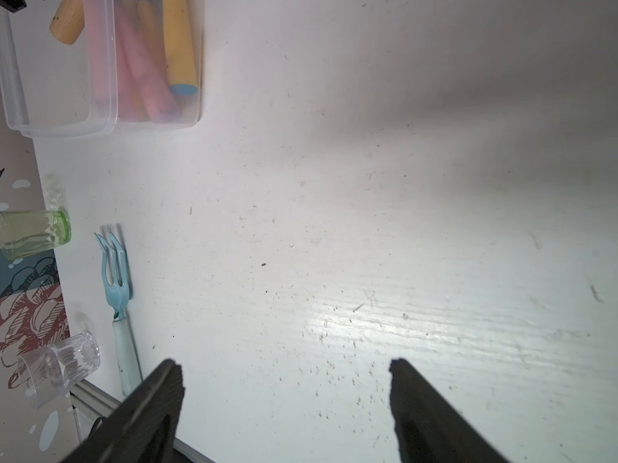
**Lateral offset direction of the pale blue fork relative to the TCP: left or right?**
left

**Distance the end effector must still advance to draw even with the pale blue fork (mm)? Just the number.**
260

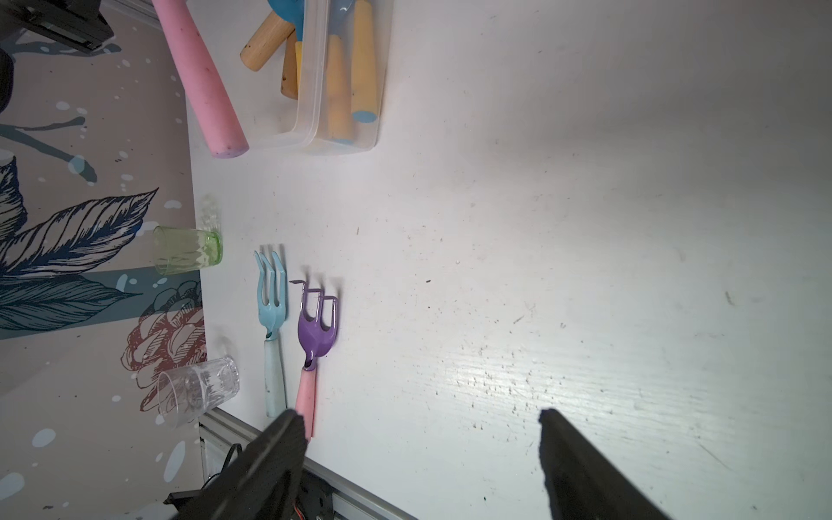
**Lateral offset direction of the pale blue fork relative to the TCP: left or right?**
left

**Distance the end effector must still advance to draw even with the pale blue fork (mm)? Just the number.**
279

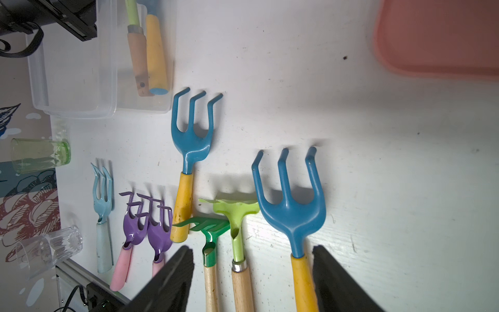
**Lateral offset direction of the yellow handle at (305, 298) relative to the TCP: left or right?**
right

**Distance the end effector must still advance to draw even with the yellow handle at (305, 298) (mm)? Just the number.**
40

